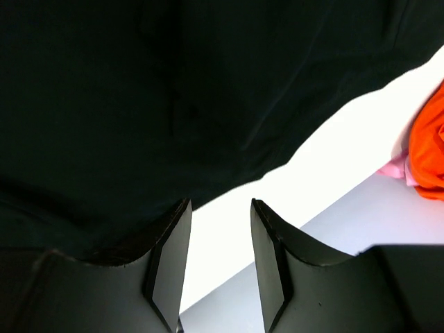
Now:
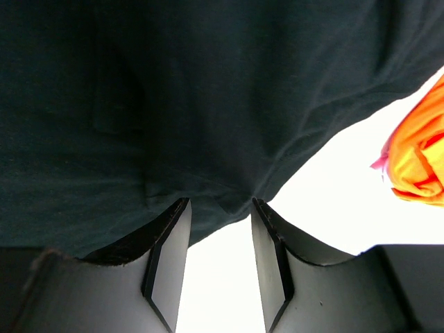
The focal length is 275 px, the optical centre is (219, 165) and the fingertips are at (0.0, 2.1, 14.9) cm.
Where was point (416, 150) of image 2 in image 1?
[435, 136]
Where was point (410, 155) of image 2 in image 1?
[429, 142]
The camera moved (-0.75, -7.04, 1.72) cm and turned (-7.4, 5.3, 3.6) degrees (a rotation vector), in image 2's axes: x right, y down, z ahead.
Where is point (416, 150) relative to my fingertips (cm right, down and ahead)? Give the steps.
Same point in image 1: (435, 136)
Lens distortion: small
Corrected for the turn = (435, 136) rotated by (7.4, -5.3, -3.6) degrees = (398, 90)
Disparity in y = 90 - 150 = -60 px
Pixels from centre = 90 - 165 = -75 px
Depth = (focal length * move down - pixels from centre * move ahead) / disparity = (275 * (-7.04) - (-75) * 1.72) / (-60) = (-1936 - (-129)) / (-60) = -1807 / (-60) = 30.1 cm
Right of the camera ≈ 21.9 cm
Down from the camera ≈ -1.7 cm
From the fingertips = (right, down, depth) - fingertips = (21.9, -1.7, 30.1) - (0.0, 2.1, 14.9) = (21.9, -3.8, 15.2) cm
Would the fingertips close on that exact spot? no
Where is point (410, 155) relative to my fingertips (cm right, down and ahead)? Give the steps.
Same point in image 1: (429, 142)
Lens distortion: small
Corrected for the turn = (429, 142) rotated by (7.4, -5.3, -3.6) degrees = (392, 96)
Disparity in y = 96 - 155 = -59 px
Pixels from centre = 96 - 165 = -69 px
Depth = (focal length * move down - pixels from centre * move ahead) / disparity = (275 * (-7.04) - (-69) * 1.72) / (-59) = (-1936 - (-118.68)) / (-59) = -1817.32 / (-59) = 30.8 cm
Right of the camera ≈ 21.7 cm
Down from the camera ≈ -1.2 cm
From the fingertips = (right, down, depth) - fingertips = (21.7, -1.2, 30.8) - (0.0, 2.1, 14.9) = (21.7, -3.3, 15.9) cm
Would the fingertips close on that exact spot? no
